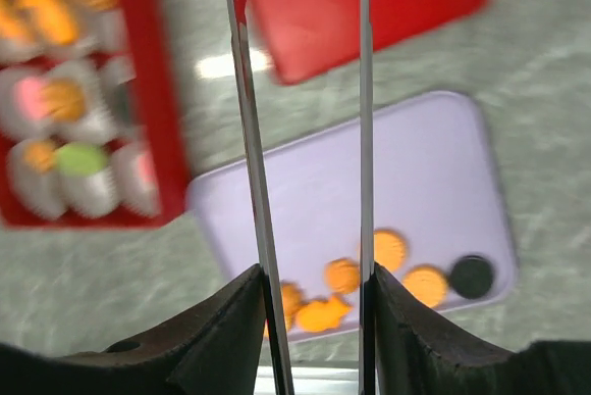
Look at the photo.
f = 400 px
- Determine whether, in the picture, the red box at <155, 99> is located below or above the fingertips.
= Above
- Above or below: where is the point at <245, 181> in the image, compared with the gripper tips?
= Above
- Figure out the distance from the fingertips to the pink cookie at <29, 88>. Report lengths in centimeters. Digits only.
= 44.9
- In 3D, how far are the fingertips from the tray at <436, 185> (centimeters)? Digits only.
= 27.1
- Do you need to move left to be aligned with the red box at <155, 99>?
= Yep
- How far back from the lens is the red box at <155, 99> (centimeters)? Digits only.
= 37.5
